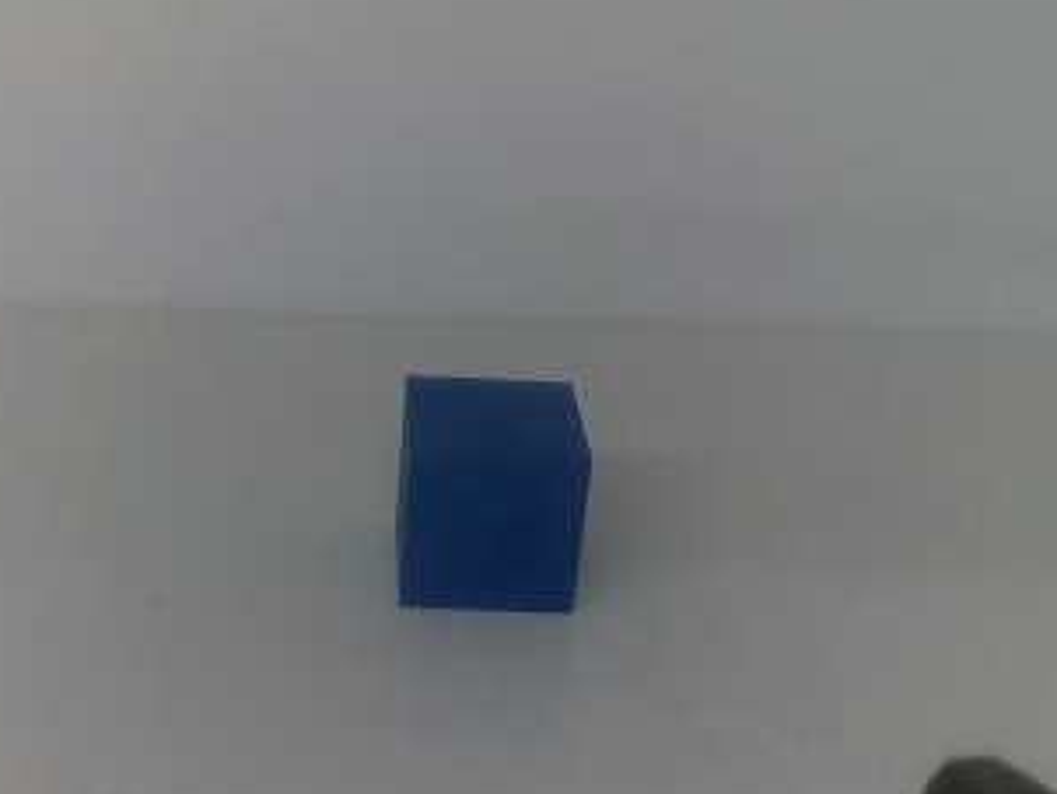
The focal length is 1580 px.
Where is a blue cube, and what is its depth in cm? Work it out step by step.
Pixel: (495, 491)
Edge pixels: (489, 612), (499, 377)
Size in the image = √((499 - 489)² + (612 - 377)²) = 235 px
Real size ≈ 7.1 cm
Distance = focal length × real size / size in the image = 1580 × 7.1 / 235 = 47.7 cm
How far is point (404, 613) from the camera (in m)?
0.46
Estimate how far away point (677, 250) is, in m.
0.64
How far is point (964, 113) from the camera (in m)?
0.62
